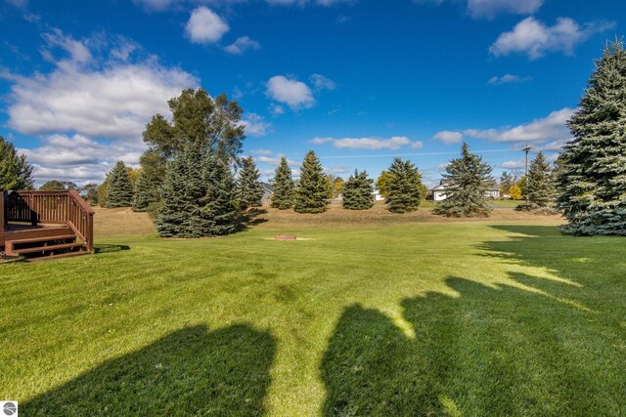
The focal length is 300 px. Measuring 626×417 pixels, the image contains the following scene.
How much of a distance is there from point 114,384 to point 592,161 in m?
23.2

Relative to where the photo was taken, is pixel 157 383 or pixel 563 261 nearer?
pixel 157 383

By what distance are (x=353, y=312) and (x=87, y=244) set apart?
709 cm

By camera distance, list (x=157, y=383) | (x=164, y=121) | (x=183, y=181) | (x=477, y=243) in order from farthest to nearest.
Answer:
(x=164, y=121) > (x=183, y=181) > (x=477, y=243) > (x=157, y=383)

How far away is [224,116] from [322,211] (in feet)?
55.4

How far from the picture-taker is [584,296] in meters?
5.39

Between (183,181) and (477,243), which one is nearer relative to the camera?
(477,243)

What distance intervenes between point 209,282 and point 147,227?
28542 millimetres

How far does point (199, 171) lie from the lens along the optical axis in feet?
77.4

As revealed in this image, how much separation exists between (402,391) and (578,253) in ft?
33.6

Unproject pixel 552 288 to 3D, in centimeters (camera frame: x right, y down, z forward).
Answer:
(480, 161, 595)

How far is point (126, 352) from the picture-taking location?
3.41m

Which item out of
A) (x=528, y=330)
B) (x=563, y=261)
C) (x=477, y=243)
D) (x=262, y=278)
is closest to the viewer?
(x=528, y=330)

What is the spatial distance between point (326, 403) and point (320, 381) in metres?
0.32

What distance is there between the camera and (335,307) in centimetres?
500

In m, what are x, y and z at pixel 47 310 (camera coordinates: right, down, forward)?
(-3.76, 1.44, 4.20)

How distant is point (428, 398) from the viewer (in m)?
2.78

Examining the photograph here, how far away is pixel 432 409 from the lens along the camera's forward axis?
2.65 meters

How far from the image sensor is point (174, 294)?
515 cm

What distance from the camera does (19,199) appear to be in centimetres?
837

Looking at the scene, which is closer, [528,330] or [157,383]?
[157,383]

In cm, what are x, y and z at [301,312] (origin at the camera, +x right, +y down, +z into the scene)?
(-18, 167, 477)

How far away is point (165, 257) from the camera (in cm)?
782
